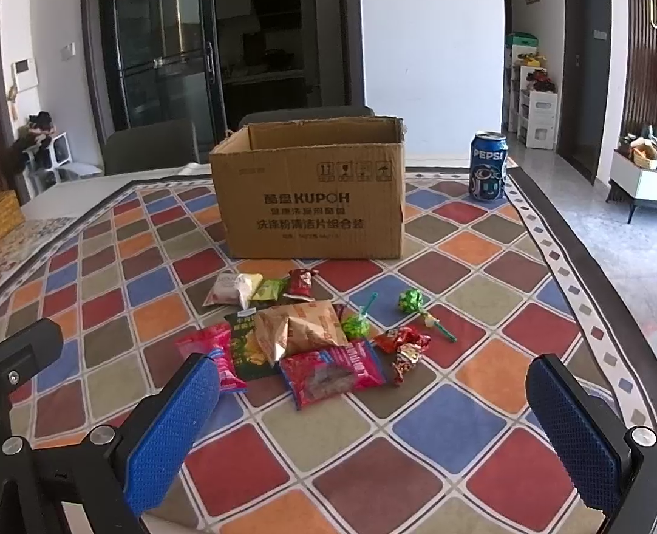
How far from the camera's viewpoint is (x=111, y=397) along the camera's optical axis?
31.2cm

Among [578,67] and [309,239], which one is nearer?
[309,239]

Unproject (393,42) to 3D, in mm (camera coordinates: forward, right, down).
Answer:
(1319, 247, -915)

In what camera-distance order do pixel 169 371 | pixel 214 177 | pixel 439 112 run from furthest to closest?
1. pixel 439 112
2. pixel 214 177
3. pixel 169 371

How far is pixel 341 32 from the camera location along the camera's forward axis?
4.780 ft

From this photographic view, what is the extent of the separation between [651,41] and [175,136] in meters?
2.804

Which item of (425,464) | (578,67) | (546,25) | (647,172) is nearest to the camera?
(425,464)

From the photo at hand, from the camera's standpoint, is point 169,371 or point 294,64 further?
point 294,64

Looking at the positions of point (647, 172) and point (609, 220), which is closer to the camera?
point (647, 172)

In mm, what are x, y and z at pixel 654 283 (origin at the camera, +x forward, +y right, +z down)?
(1349, 1615, 114)

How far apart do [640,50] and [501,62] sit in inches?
56.20

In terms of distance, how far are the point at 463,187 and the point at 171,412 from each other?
659 millimetres

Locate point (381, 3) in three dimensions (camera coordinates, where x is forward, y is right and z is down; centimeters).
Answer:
(123.1, 18.3, -106.2)

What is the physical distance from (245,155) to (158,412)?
37.4 cm

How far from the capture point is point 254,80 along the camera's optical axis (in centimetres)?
332.0

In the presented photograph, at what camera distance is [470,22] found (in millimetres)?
1204

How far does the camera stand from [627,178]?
177.7cm

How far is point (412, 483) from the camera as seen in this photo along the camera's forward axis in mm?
222

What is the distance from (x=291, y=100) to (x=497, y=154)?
3247 mm

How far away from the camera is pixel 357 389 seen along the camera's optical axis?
0.304 meters

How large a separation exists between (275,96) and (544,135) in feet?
8.905

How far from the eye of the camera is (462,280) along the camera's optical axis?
1.357ft

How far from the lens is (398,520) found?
0.199 metres
